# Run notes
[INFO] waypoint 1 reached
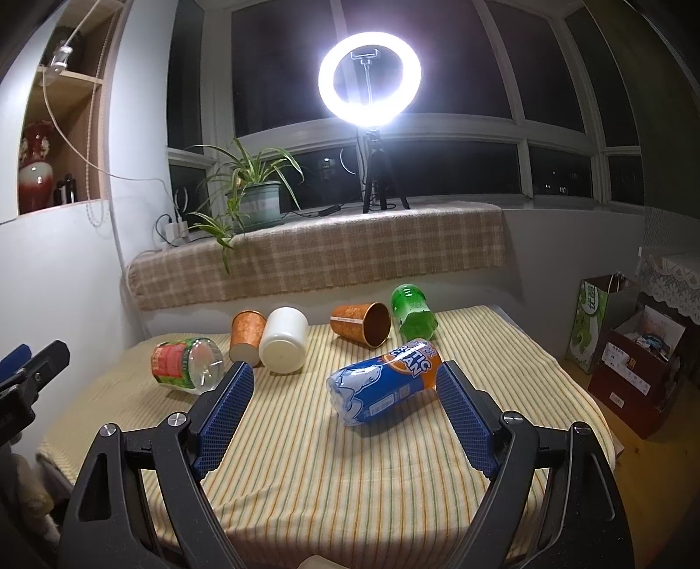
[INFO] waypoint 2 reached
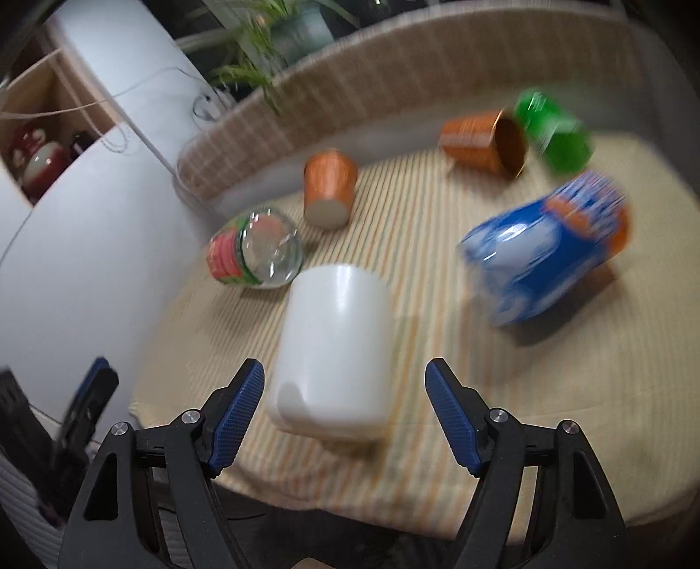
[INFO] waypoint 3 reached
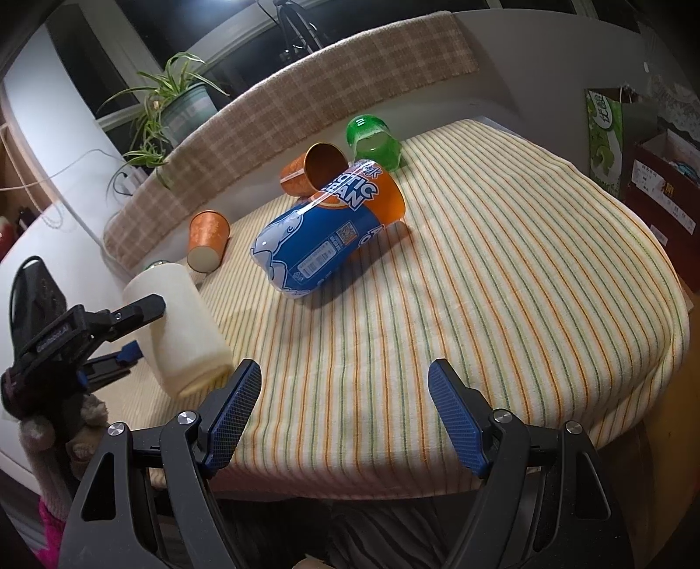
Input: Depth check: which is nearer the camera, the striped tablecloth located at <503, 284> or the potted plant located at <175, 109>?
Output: the striped tablecloth
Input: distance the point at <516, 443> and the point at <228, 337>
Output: approximately 255 mm
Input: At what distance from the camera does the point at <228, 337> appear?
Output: approximately 250 mm
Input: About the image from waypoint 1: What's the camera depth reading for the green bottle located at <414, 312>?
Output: approximately 407 mm
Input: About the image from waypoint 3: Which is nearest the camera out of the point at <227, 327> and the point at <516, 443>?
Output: the point at <516, 443>
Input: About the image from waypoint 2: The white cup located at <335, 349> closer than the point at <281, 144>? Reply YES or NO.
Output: YES
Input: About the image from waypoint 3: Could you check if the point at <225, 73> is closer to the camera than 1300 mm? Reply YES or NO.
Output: YES
